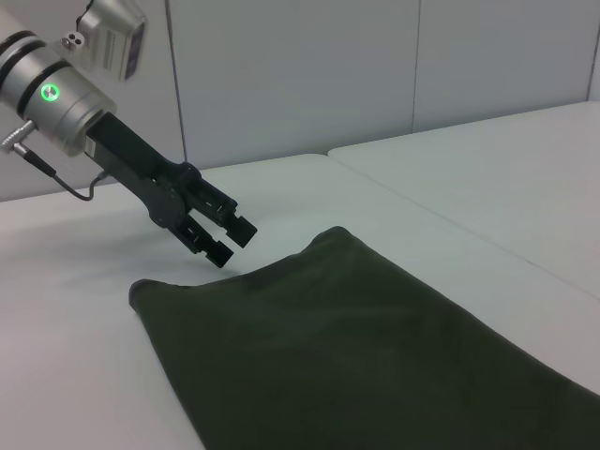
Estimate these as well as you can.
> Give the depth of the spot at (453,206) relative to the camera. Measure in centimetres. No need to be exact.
65 cm
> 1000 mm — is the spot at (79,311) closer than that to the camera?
yep
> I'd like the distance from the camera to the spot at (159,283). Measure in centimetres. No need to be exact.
50 cm
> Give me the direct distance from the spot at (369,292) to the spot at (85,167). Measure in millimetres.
452 mm
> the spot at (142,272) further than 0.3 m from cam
yep
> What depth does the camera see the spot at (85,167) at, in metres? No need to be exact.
0.74 m
